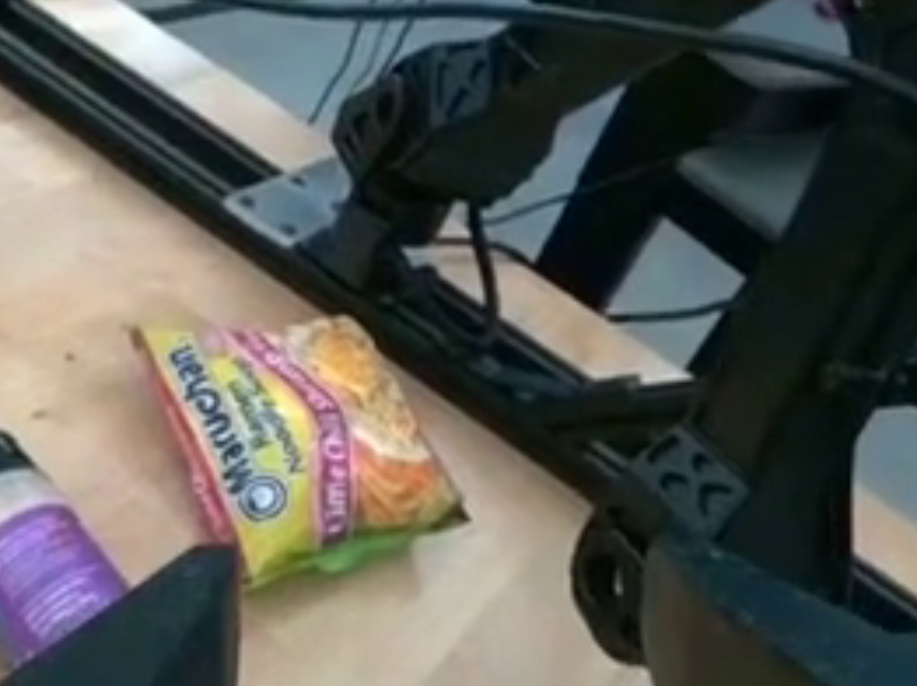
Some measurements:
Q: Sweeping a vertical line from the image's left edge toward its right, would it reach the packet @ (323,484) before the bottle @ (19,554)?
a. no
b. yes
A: a
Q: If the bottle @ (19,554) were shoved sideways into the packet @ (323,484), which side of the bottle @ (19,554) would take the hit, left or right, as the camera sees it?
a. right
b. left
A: a
